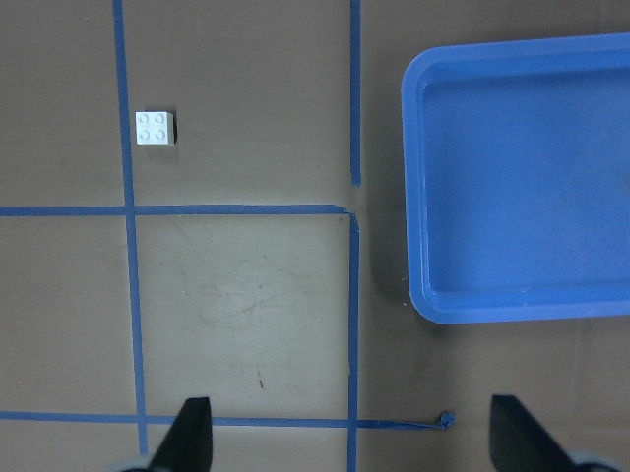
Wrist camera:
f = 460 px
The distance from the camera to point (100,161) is 485 mm.
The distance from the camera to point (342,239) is 483 mm.
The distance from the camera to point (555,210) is 466 mm.
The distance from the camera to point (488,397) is 499 mm.
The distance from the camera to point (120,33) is 466 mm.
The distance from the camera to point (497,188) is 466 mm.
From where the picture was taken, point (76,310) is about 508 mm away.
